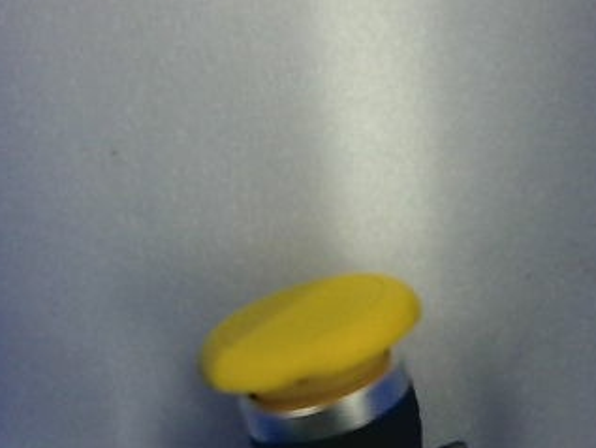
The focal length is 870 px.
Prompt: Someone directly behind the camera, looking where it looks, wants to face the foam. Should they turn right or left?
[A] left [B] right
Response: [B] right

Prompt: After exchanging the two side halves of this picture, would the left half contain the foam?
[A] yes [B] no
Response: [A] yes

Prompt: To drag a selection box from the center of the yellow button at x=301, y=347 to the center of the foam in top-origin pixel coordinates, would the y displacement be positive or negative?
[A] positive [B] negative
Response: [B] negative

